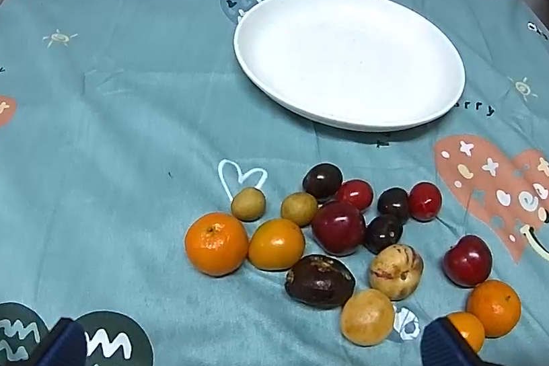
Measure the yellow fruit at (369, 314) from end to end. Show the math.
True size ≈ 4.0 cm
Endpoints: (348, 341), (386, 295)
Size in the image = √((386 − 348)² + (341 − 295)²) = 60 px
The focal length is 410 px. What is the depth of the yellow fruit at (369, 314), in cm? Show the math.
Distance = focal length × true size / size in the image = 410 × 4.0 / 60 = 27.3 cm
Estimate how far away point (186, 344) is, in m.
0.274
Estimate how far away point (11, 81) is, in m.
0.426
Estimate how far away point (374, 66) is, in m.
0.437
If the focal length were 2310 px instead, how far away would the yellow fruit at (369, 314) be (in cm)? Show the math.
Distance = focal length × true size / size in the image = 2310 × 4.0 / 60 = 154.0 cm
